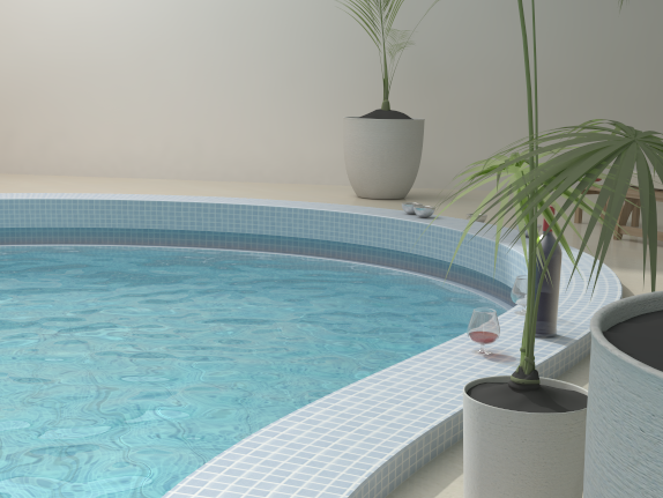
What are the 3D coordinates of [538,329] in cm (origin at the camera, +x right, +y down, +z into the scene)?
(69, 27, 342)

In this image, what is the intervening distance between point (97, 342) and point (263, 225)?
2648mm

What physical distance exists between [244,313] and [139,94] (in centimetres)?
485

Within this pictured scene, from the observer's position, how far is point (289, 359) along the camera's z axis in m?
4.34

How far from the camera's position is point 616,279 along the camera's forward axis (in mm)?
4558

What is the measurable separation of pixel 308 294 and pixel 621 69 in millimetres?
4544

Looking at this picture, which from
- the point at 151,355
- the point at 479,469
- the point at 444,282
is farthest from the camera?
the point at 444,282

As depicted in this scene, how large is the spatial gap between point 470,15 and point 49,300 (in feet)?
16.8

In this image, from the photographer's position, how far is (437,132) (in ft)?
30.4

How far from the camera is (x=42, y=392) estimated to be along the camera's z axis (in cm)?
379

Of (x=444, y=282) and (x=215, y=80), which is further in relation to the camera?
(x=215, y=80)

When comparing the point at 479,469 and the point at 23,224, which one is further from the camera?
the point at 23,224

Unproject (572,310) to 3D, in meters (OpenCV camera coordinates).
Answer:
(0.91, 0.23, 3.88)

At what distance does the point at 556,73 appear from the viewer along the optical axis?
9.06 m

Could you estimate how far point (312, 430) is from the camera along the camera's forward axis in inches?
95.8

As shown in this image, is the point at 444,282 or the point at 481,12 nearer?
the point at 444,282

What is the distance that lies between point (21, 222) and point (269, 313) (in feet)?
8.83

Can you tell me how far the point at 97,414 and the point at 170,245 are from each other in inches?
151

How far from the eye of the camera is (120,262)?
6579mm

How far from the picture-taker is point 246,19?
9.30 metres

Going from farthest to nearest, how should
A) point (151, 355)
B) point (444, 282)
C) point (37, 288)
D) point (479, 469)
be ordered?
point (444, 282) > point (37, 288) > point (151, 355) > point (479, 469)

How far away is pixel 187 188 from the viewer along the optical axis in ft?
28.8

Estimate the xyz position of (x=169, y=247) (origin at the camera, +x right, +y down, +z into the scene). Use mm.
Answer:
(-1148, -7, 7218)
